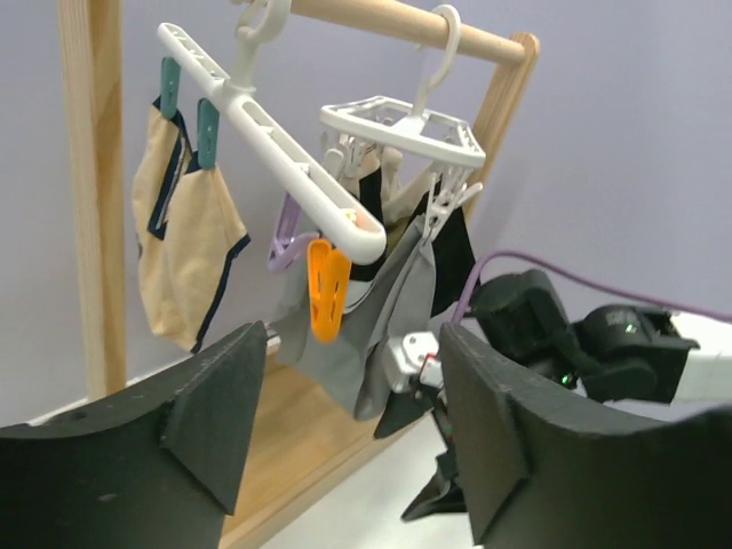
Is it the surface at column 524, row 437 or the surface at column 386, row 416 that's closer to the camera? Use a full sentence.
Looking at the surface at column 524, row 437 and the surface at column 386, row 416, the camera sits closer to the surface at column 524, row 437.
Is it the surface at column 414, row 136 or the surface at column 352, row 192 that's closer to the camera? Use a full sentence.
Looking at the surface at column 414, row 136 and the surface at column 352, row 192, the camera sits closer to the surface at column 414, row 136.
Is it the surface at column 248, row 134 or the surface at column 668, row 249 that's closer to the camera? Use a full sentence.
Looking at the surface at column 248, row 134 and the surface at column 668, row 249, the camera sits closer to the surface at column 248, row 134.
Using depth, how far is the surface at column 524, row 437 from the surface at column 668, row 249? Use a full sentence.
A straight line from the surface at column 524, row 437 to the surface at column 668, row 249 would be 790 mm long.
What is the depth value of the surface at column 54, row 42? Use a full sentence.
The z-distance from the camera to the surface at column 54, row 42 is 413 mm.
